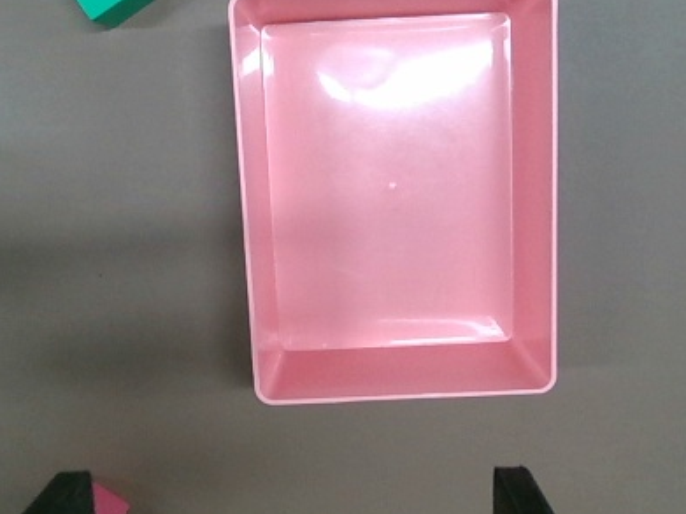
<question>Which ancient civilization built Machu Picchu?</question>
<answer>The Inca</answer>
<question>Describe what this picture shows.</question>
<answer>An empty pink plastic tray sits on a grey surface, with part of a green object at the top left, a bit of something pink at the bottom left, and two dark gripper tips at the bottom edge.</answer>
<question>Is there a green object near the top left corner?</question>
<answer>Yes, part of a green object is visible near the top left corner.</answer>
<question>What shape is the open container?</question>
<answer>It is a rectangle with rounded corners.</answer>
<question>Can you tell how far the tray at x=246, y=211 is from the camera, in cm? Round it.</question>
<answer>53 cm.</answer>
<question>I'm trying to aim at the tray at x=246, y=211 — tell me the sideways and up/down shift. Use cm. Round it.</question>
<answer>Left by 6 cm, up by 3 cm.</answer>
